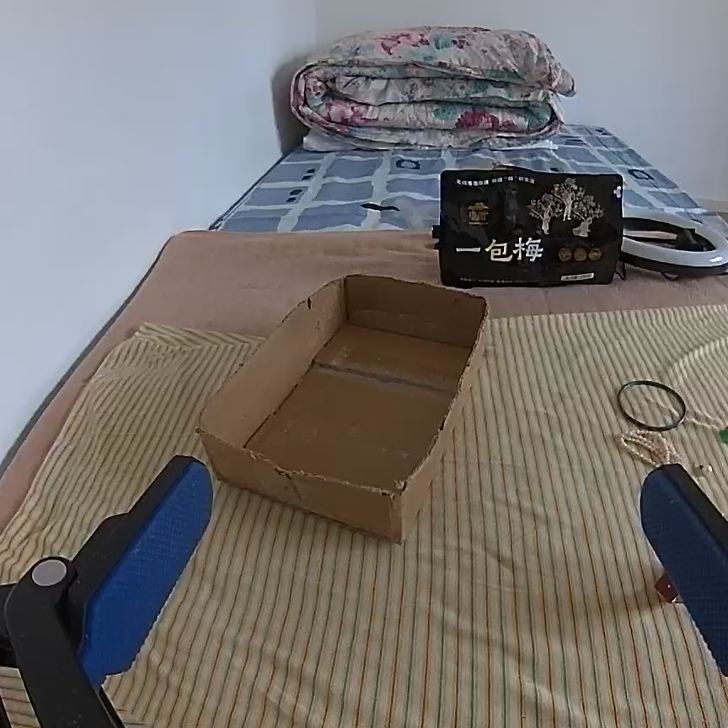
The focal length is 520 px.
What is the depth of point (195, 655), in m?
0.255
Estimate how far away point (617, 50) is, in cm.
159.2
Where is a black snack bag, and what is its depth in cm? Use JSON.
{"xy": [514, 227], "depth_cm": 63.3}
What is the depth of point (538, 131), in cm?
132.3
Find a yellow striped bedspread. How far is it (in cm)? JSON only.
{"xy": [308, 657], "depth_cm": 26.5}
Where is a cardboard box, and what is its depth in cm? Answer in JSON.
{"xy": [332, 422], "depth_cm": 44.0}
